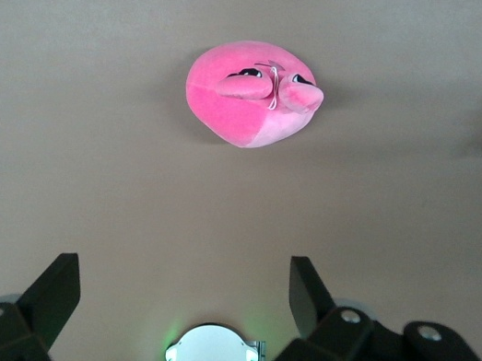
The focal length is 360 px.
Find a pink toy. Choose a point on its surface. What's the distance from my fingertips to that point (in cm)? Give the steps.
Where the fingertips would meet: pixel (184, 278), depth ≈ 16.4 cm
Pink toy: pixel (251, 89), depth ≈ 39.2 cm
Ahead = object depth − fingertip depth = 39.2 − 16.4 = 22.8 cm
Right of the fingertips ≈ 5.8 cm
Down from the fingertips ≈ -12.2 cm
Distance = √(ahead² + right² + down²) = √(22.8² + 5.8² + (-12.2)²) = 26.5 cm
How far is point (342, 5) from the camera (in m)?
0.528
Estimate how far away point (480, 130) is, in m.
0.564
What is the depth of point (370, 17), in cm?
53.0
